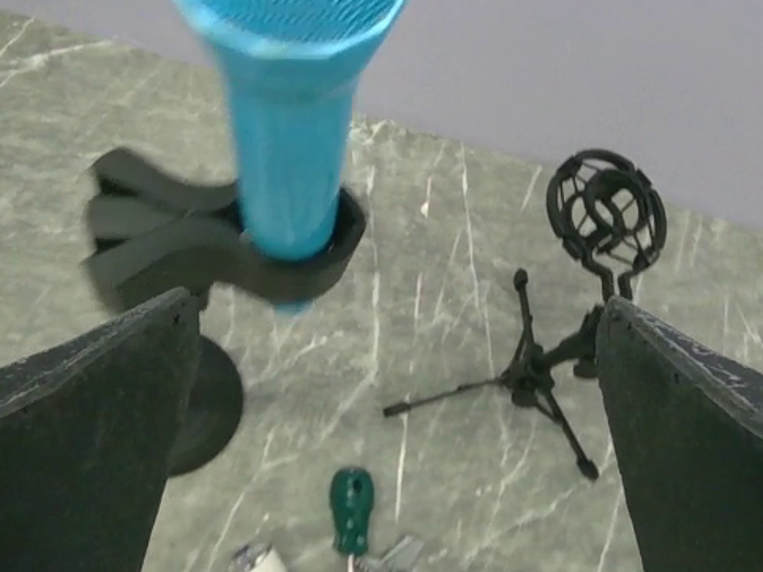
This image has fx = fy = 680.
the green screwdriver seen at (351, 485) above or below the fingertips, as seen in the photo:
below
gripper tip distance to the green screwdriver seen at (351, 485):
399mm
